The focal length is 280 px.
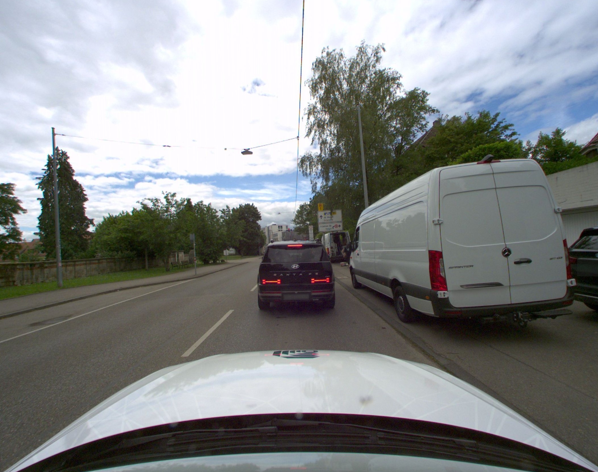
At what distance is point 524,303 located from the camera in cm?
389

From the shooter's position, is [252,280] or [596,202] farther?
[252,280]

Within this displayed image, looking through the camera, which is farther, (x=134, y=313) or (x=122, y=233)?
(x=122, y=233)

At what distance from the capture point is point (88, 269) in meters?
20.7

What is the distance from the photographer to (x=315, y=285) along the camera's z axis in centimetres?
609

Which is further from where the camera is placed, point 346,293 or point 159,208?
point 159,208

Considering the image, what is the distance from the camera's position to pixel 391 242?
568cm

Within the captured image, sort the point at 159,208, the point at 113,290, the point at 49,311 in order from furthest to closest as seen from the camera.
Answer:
the point at 159,208, the point at 113,290, the point at 49,311

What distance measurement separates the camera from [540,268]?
3.97 m

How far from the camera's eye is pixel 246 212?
5895 cm

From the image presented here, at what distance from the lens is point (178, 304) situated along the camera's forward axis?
7.94 meters

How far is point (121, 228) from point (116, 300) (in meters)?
15.2

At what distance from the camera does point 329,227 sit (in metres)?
23.1

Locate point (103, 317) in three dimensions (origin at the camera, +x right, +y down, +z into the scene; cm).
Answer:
(-520, 214, 713)

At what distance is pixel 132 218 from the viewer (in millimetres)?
24644

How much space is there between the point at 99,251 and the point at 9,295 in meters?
16.9

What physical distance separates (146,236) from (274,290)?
19133 mm

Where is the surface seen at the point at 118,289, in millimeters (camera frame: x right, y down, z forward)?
(-8861, 2621, 13254)

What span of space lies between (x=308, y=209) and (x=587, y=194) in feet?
182

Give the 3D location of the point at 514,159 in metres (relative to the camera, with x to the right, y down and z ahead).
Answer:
(3.16, -1.10, 4.17)

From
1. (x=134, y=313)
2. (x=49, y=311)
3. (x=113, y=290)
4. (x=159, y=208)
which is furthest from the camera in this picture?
(x=159, y=208)

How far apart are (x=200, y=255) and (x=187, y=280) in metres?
16.3

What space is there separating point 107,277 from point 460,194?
22.1m
